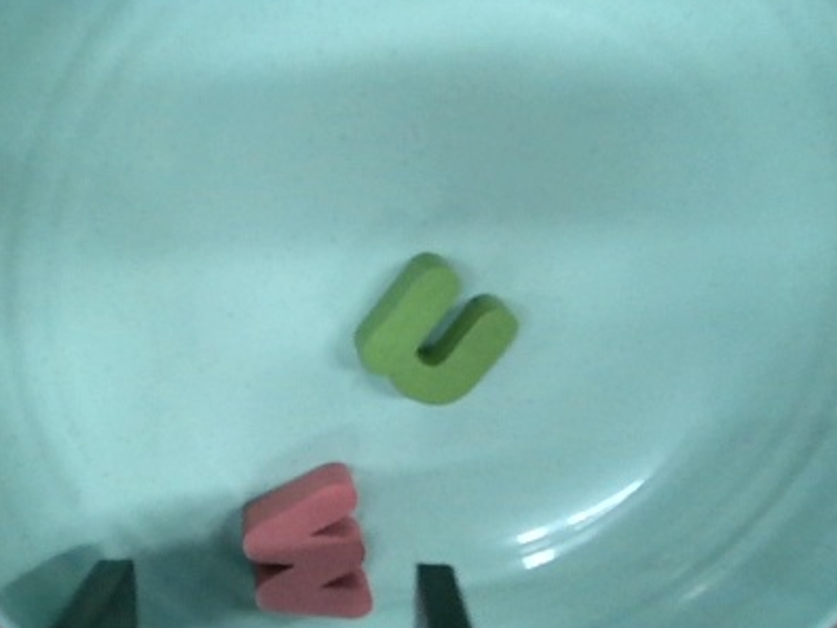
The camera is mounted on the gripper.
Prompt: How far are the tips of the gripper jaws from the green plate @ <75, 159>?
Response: Distance is 3.7 in.

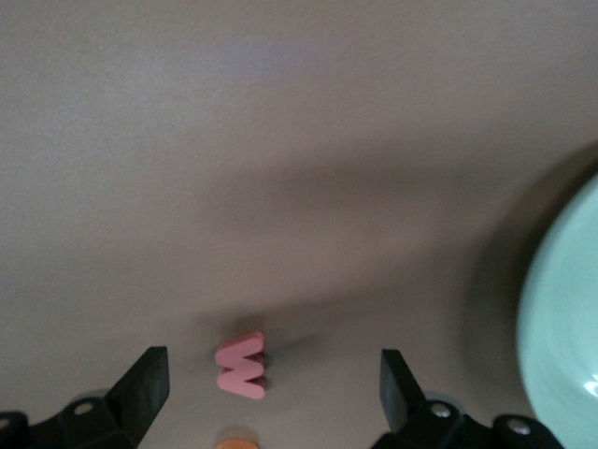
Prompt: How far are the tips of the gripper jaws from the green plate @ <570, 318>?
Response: Distance is 6.0 in.

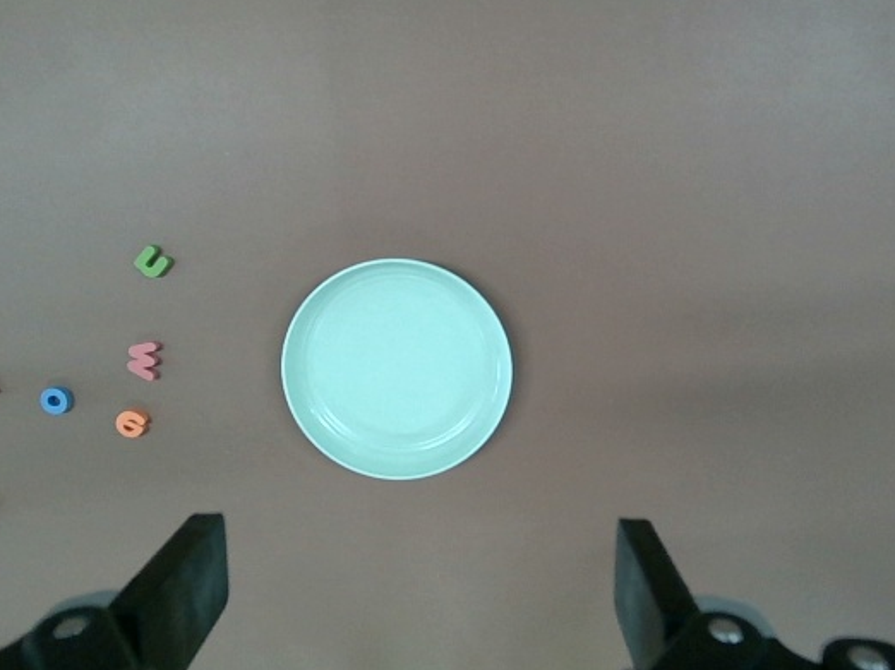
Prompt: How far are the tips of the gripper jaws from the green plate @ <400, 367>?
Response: Distance is 17.0 in.

